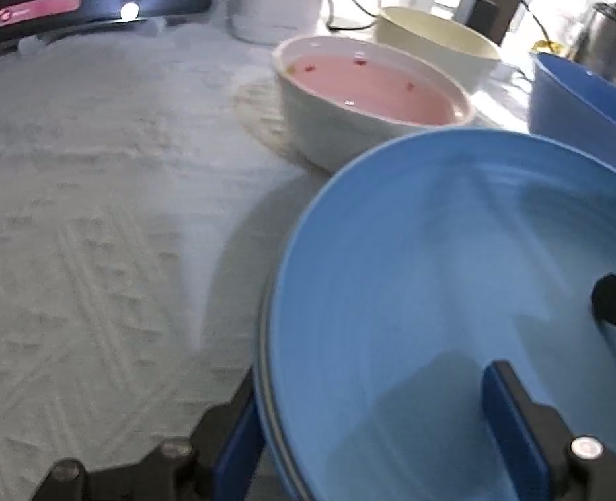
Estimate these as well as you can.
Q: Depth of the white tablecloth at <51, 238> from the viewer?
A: The white tablecloth at <51, 238> appears at a camera distance of 168mm.
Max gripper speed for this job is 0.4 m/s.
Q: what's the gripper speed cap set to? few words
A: 0.4 m/s max
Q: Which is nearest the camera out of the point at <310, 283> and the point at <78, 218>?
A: The nearer to the camera, of the point at <310, 283> and the point at <78, 218>, is the point at <310, 283>.
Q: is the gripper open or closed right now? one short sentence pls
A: The gripper is open.
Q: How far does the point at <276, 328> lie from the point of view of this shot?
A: Seen from the camera, the point at <276, 328> lies at a depth of 104mm.
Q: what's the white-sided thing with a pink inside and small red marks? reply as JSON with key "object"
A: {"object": "bowl"}
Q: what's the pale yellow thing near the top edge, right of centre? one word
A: bowl
